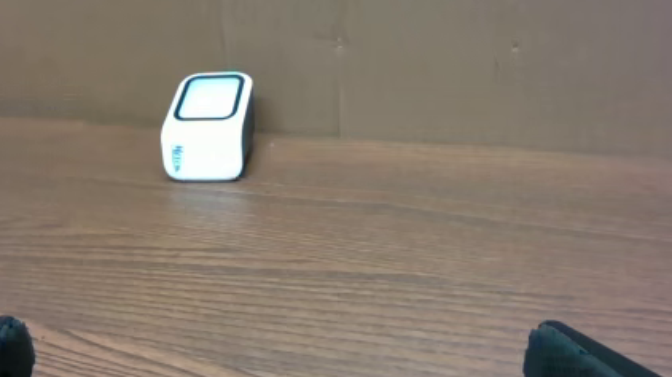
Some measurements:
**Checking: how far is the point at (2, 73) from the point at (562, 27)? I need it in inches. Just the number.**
31.9

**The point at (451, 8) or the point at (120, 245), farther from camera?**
point at (451, 8)

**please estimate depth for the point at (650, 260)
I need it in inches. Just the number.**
16.9

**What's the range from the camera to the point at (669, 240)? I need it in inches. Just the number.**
17.8

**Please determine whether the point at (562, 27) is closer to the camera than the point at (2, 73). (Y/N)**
Y

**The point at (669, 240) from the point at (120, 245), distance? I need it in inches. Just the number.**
18.4

